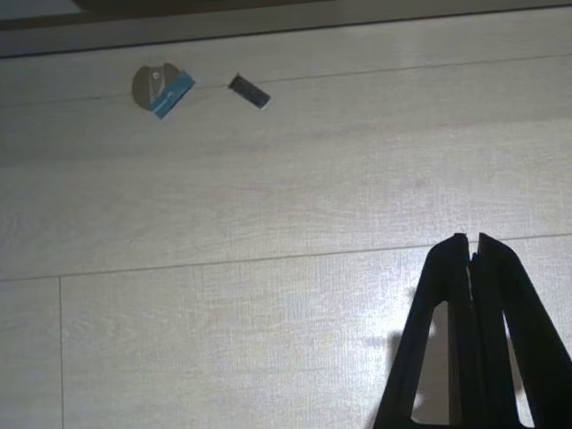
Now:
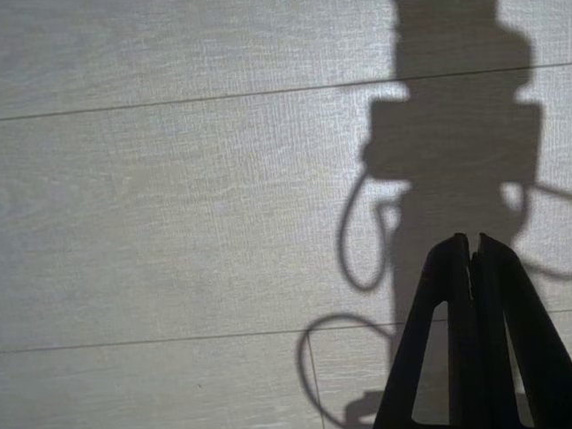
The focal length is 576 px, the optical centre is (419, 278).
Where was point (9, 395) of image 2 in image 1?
out of view
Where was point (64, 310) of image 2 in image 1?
[132, 421]
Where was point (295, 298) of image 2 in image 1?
[323, 413]
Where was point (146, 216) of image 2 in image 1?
[215, 343]
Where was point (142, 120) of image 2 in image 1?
[226, 272]
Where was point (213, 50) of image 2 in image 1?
[284, 226]
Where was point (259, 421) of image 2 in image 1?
out of view
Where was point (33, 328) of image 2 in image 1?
out of view
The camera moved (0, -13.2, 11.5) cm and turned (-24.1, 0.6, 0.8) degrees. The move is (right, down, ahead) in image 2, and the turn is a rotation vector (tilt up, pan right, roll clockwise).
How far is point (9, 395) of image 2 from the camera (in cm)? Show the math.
In image 1: out of view, so can't triangulate
Depth by eye ~ 53.2 cm
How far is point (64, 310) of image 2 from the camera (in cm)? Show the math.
In image 1: (132, 421)
Lens distortion: small
Without the rotation = (132, 421) rotated by (24.1, -0.6, -0.8) degrees = (129, 179)
Parallax in y = 179 - 310 = -131 px
Pixels from centre = 179 - 278 = -99 px
Depth = (focal length * move down - pixels from centre * move ahead) / parallax = (576 * (-13.2) - (-99) * 11.5) / (-131) = (-7603.2 - (-1138.5)) / (-131) = -6464.7 / (-131) = 49.3 cm
